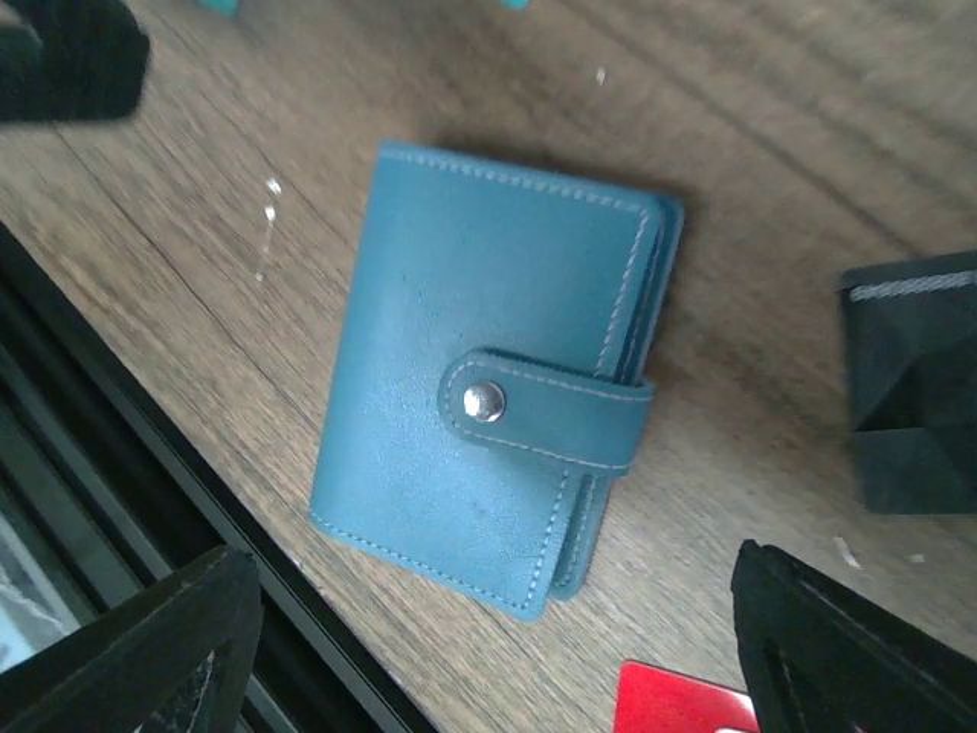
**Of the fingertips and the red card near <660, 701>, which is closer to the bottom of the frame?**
The red card near <660, 701> is closer to the bottom edge than the fingertips.

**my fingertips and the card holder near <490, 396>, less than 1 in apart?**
no

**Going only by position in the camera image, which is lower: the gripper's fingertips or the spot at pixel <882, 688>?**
In the camera image, the spot at pixel <882, 688> appears lower than the gripper's fingertips.

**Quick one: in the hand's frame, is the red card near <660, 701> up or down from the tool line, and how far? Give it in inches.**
It's 3 in down.

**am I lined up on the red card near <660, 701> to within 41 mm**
no

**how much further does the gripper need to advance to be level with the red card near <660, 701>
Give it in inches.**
The red card near <660, 701>: 1 in.

